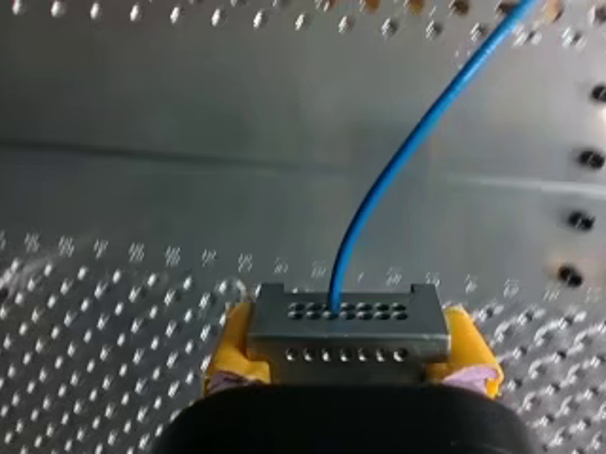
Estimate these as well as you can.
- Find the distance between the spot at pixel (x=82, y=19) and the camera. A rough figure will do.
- 0.29 m
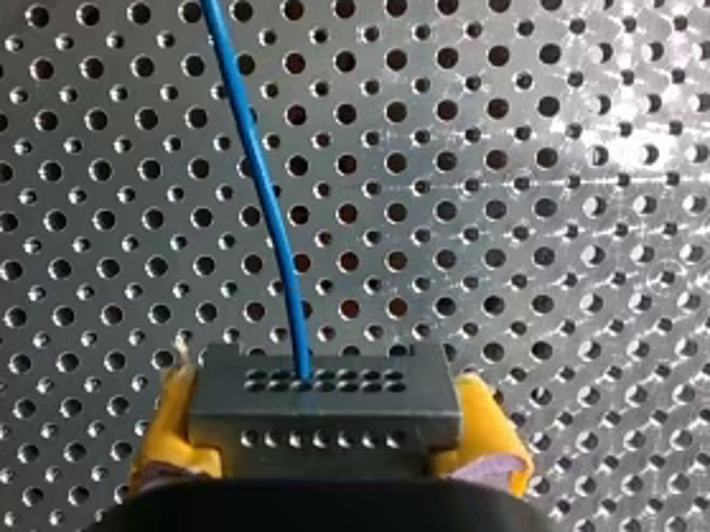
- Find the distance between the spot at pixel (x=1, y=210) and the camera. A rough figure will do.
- 0.31 m
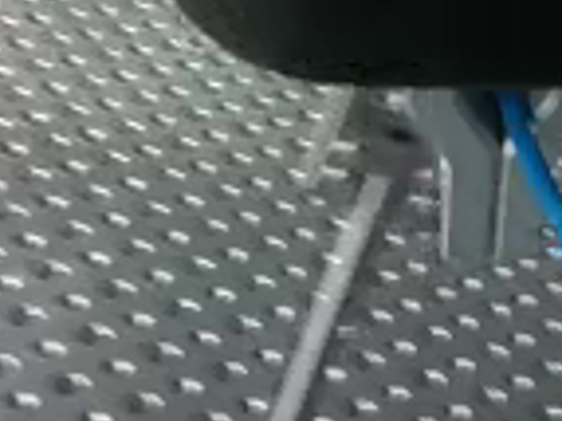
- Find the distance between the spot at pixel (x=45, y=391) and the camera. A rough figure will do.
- 0.33 m
